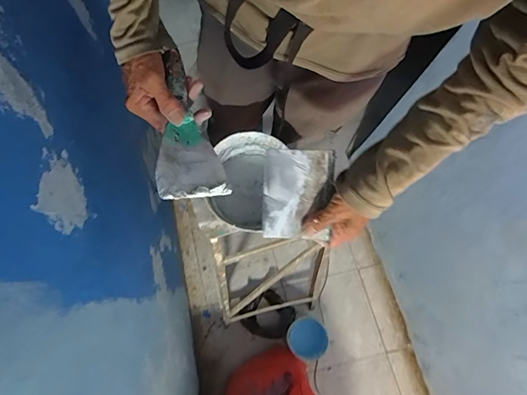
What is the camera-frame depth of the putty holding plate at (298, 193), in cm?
50.2
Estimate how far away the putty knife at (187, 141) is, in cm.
46.8
